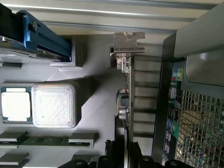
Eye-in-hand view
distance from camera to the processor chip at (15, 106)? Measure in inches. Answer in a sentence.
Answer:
In this image, the depth of the processor chip at (15, 106) is roughly 8.7 inches.
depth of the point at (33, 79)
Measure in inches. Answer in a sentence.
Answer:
By my estimate, the point at (33, 79) is 9.1 inches from the camera.
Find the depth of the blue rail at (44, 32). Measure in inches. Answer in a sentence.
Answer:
Seen from the camera, the blue rail at (44, 32) lies at a depth of 4.6 inches.
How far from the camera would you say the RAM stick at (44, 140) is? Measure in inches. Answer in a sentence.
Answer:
The camera sees the RAM stick at (44, 140) at a depth of 9.1 inches.
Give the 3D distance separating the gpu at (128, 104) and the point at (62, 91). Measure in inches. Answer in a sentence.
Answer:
As the crow flies, the gpu at (128, 104) to the point at (62, 91) is 2.4 inches.
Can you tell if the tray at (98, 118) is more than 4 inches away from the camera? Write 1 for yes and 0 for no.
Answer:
1
